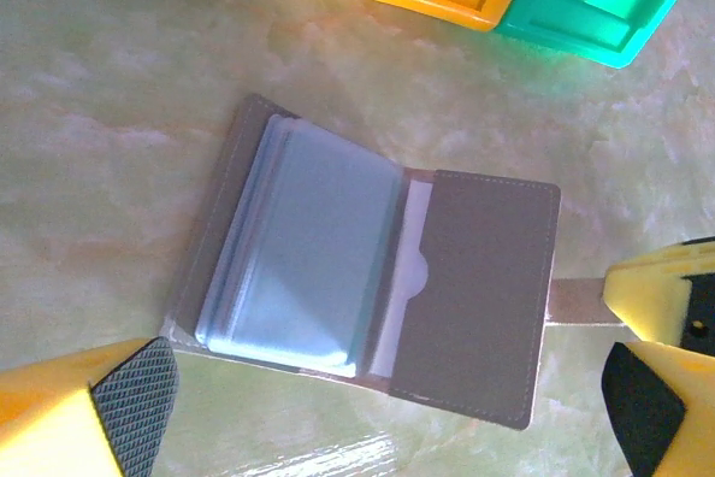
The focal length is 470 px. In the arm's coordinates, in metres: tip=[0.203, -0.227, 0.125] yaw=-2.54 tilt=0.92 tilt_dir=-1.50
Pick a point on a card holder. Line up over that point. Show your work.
Card holder: pixel (373, 284)
Spot straight below the gripper: (247, 320)
Gap right in the image: about 0.054 m
Gap up in the image: about 0.015 m
Image right, in the arm's axes = (cos(yaw), sin(yaw)) = (cos(-2.54), sin(-2.54)) = (-0.824, -0.566)
Image up, in the arm's axes = (-sin(yaw), cos(yaw)) = (0.566, -0.824)
Move = gap right * image right + gap up * image up = 0.054 * (-0.824, -0.566) + 0.015 * (0.566, -0.824) = (-0.036, -0.043) m
Goal = tip + move = (0.203, -0.227) + (-0.036, -0.043) = (0.167, -0.270) m
Distance to move = sqrt((-0.036)^2 + (-0.043)^2) = 0.056 m
Lined up to begin with (within 0.02 m)? 0.056 >= 0.02, so no
